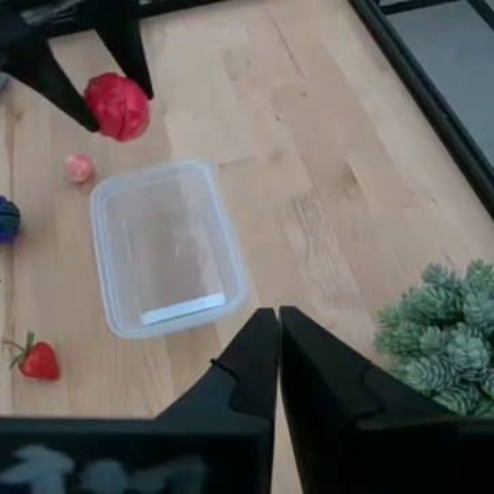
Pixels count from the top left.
Q1. If someone looks at a mirrored copy of this photo, which side, left or right, should they search for the red toy strawberry at column 34, row 362?
A1. right

Q2. With the picture turned half a revolution, where would the gripper lie relative to the red fruit at column 114, row 96, left or right?
A2. left

Q3. If the red toy strawberry at column 34, row 362 is dragged toward the red fruit at column 114, row 96, which side of the red toy strawberry at column 34, row 362 leads, left or right?
A3. right

Q4. Scanning this photo from top to bottom, which do you reach first, the red fruit at column 114, row 96 or the red toy strawberry at column 34, row 362?
A4. the red fruit

Q5. A scan reads the image's pixels row by row starting from the top. Which does it reach first, the red fruit at column 114, row 96 or the red toy strawberry at column 34, row 362?
A5. the red fruit

